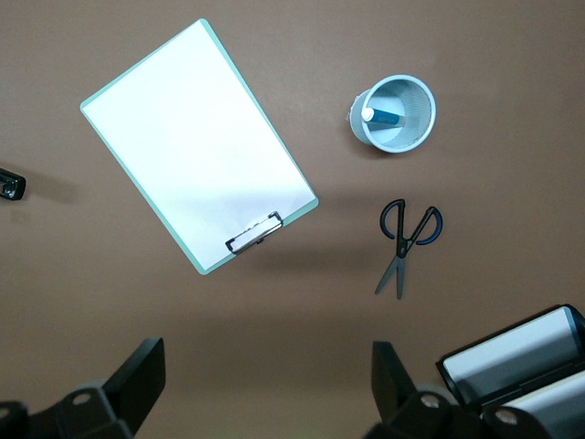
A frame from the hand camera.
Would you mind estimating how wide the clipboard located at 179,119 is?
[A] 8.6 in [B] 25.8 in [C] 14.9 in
[A]

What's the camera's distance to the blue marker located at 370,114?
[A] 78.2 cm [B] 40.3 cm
[B]

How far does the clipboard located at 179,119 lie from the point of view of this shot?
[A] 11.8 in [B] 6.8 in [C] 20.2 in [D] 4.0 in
[C]

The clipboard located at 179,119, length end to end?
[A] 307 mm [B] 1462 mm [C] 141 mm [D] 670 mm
[A]

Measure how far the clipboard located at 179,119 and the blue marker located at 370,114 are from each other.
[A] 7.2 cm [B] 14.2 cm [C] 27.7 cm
[C]

